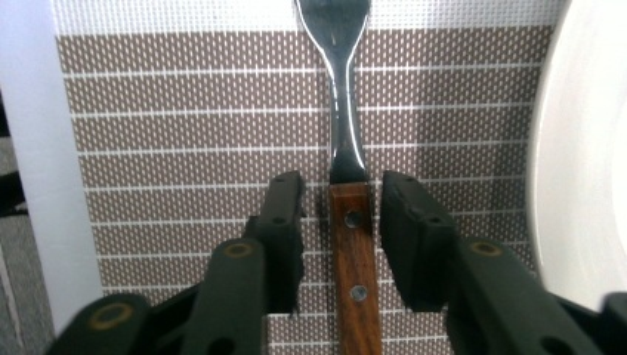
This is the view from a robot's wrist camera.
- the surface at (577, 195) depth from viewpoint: 3.4 in
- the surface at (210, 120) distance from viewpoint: 4.2 in
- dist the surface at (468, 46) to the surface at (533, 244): 2.5 in
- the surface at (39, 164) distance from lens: 4.3 in
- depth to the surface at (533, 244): 3.3 in
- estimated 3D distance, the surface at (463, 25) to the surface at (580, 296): 3.5 in
